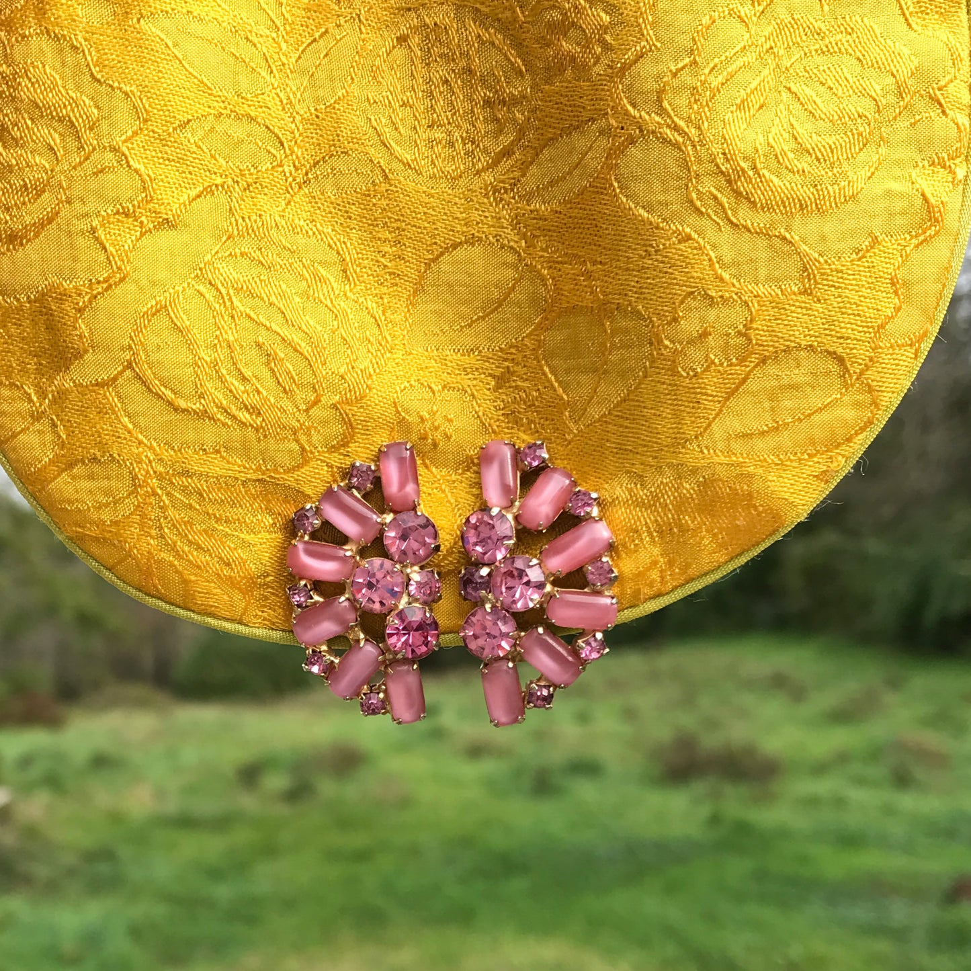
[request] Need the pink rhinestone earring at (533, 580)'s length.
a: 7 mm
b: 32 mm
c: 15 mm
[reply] b: 32 mm
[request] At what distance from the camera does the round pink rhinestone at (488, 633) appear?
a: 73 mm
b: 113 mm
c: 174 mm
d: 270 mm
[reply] c: 174 mm
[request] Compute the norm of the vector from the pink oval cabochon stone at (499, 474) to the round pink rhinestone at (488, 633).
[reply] 19 mm
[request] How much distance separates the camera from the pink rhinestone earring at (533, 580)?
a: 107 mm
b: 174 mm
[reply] b: 174 mm
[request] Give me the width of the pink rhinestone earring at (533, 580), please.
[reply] 18 mm
